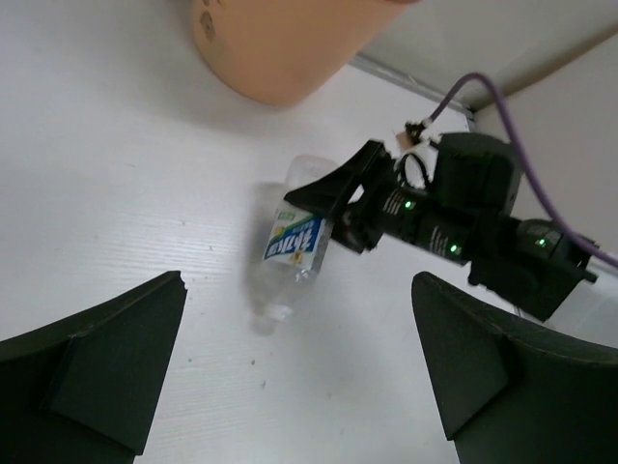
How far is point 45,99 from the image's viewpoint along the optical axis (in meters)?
0.376

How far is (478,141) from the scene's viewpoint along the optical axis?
0.318 meters

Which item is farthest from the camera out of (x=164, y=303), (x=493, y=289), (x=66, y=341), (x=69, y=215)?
(x=69, y=215)

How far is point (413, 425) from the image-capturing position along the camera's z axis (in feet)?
1.695

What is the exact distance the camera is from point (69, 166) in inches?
14.58

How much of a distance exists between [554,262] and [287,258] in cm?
24.3

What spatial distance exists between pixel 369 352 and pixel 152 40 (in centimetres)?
48.8

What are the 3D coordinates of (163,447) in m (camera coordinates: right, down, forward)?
(-0.137, 0.193, 0.346)

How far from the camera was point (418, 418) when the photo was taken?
20.68 inches

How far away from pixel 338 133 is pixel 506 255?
35.9cm

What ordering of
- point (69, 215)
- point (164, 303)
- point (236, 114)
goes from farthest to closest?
point (236, 114) > point (69, 215) > point (164, 303)

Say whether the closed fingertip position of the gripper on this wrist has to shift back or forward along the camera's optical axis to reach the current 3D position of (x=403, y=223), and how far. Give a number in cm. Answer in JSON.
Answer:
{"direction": "forward", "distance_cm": 23.1}

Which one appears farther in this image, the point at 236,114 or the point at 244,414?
the point at 236,114

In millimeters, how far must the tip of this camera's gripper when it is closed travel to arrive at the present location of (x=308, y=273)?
244

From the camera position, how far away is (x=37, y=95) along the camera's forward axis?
37.3 cm

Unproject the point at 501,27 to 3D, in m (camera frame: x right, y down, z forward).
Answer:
(0.356, -0.393, 0.700)

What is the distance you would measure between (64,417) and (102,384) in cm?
1.4

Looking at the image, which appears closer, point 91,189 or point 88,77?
point 91,189

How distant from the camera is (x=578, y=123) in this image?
2.492ft

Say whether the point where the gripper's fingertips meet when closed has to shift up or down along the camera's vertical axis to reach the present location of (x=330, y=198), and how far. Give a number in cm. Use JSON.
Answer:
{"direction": "up", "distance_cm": 5.8}

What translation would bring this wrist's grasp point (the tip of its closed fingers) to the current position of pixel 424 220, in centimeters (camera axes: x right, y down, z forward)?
(11.5, -3.2, 21.8)

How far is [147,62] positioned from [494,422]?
1.663 feet

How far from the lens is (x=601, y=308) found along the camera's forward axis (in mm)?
289

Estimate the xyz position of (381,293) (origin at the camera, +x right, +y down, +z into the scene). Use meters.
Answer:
(0.103, 0.082, 0.557)

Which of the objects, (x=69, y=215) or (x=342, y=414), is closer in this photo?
(x=69, y=215)

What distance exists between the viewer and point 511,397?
7.5 centimetres

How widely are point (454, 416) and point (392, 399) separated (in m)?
0.443
